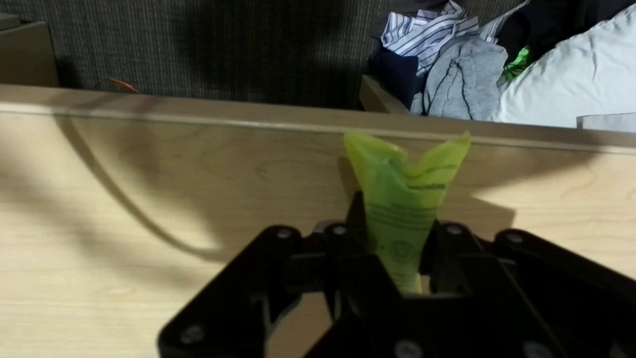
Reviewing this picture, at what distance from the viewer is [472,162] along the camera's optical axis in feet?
0.55

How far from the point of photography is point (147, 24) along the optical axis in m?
0.83

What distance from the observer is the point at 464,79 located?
75.0 centimetres

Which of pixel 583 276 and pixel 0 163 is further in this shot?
pixel 0 163

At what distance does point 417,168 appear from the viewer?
0.453ft

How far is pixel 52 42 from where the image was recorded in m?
0.83

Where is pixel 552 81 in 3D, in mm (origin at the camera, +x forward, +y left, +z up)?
(686, -437, 184)

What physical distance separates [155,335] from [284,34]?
0.79 m

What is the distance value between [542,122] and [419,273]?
694mm

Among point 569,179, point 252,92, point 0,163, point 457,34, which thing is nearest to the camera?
point 0,163

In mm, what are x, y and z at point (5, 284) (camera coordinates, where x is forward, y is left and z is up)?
(180, 156, -52)

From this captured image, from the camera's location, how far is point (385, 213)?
0.463 ft

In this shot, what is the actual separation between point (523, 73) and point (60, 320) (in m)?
0.83

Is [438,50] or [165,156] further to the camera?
[438,50]

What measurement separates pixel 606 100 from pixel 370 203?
692 millimetres

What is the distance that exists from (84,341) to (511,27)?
86.8 cm

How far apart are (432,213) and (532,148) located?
66 millimetres

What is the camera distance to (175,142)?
15.0cm

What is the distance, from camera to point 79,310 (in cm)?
19.3

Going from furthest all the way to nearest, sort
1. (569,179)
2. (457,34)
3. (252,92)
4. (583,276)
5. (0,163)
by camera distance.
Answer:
(252,92) → (457,34) → (569,179) → (0,163) → (583,276)

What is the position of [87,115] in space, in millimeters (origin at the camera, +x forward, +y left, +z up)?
(142, 91, 25)

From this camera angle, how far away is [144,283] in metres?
0.19

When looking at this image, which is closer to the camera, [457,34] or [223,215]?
[223,215]
